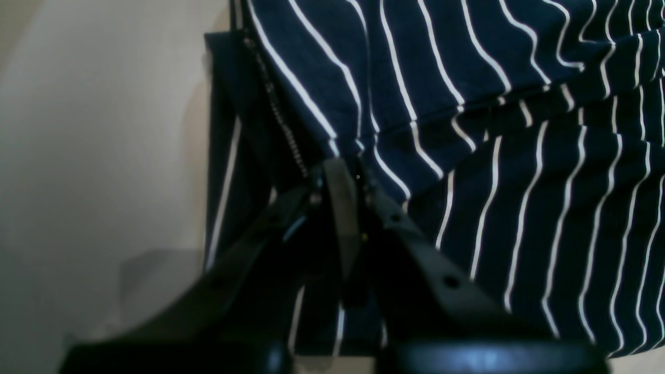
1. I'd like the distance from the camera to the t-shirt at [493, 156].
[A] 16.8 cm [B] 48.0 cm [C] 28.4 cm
A
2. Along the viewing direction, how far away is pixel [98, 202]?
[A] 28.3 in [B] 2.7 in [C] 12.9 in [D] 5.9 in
D
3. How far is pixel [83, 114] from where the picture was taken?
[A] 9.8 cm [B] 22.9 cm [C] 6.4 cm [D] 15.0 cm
D
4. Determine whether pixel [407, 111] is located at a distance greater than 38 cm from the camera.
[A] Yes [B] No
B
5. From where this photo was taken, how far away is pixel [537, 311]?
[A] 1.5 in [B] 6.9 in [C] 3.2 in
B
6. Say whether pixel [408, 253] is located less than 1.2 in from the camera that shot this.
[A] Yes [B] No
B
